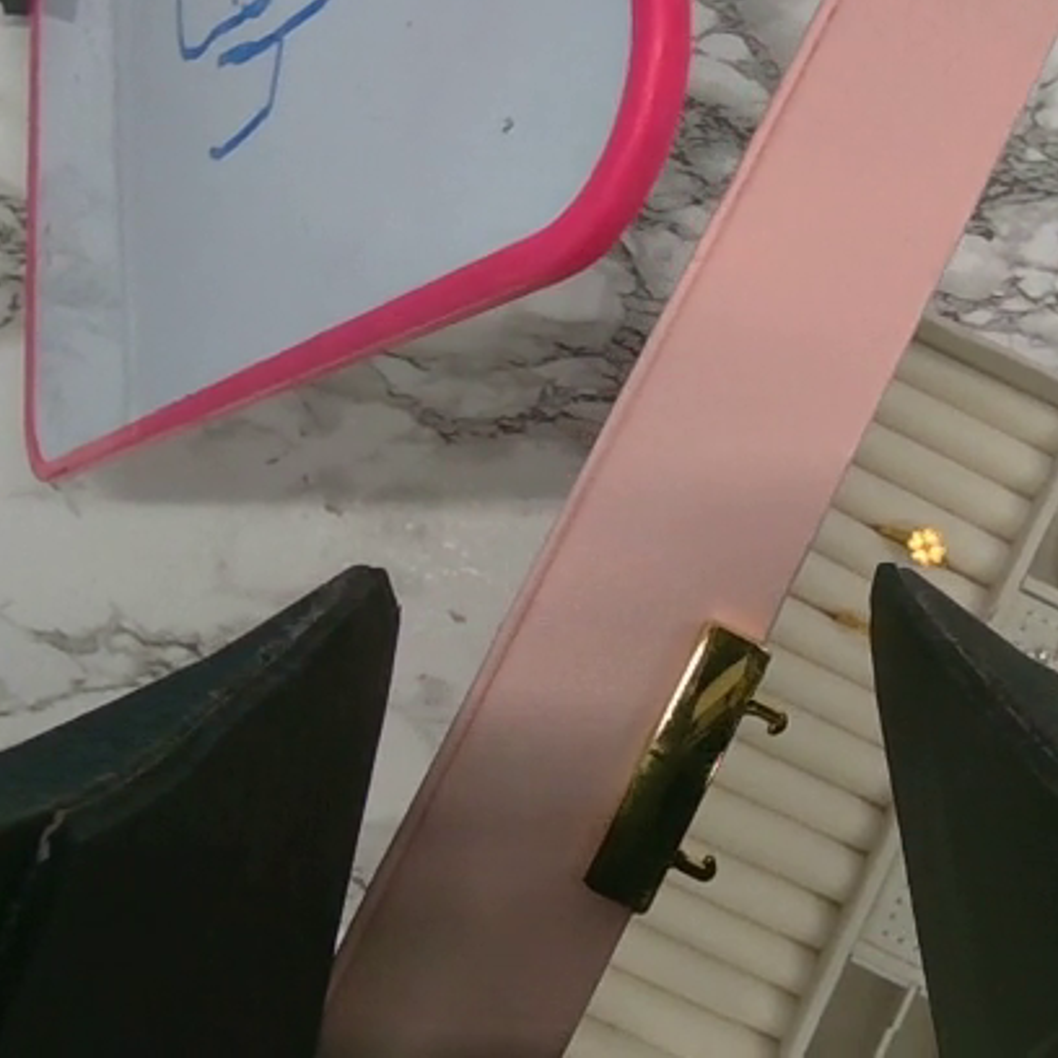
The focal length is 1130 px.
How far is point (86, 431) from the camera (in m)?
0.286
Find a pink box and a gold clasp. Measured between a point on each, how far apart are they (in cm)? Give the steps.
Pink box: at (478, 942), depth ≈ 12.4 cm
Gold clasp: at (639, 851), depth ≈ 12.5 cm
Difference in the image plane ≈ 2.0 cm
Depth difference = 12.5 - 12.4 = 0.1 cm
Total distance = sqrt(difference in the image plane^2 + depth difference^2) = sqrt(2.0^2 + 0.1^2) = 2.0 cm
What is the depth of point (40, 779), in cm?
7.8
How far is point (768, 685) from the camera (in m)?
0.304
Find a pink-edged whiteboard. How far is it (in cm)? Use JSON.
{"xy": [364, 1], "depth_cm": 17.6}
